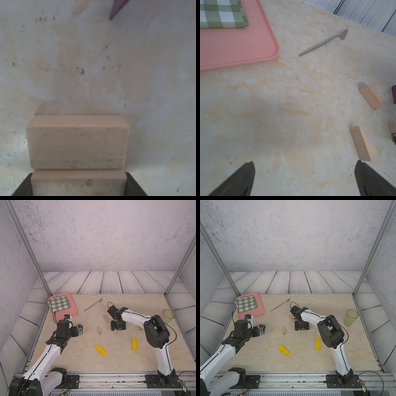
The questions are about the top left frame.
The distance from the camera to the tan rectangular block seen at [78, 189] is 3 inches.
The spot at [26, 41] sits 3 inches from the camera.
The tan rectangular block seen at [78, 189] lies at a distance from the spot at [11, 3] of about 4 inches.
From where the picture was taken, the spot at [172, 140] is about 4 inches away.
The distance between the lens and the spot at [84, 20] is 3 inches.
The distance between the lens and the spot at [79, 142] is 3 inches.
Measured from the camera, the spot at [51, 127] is 3 inches away.
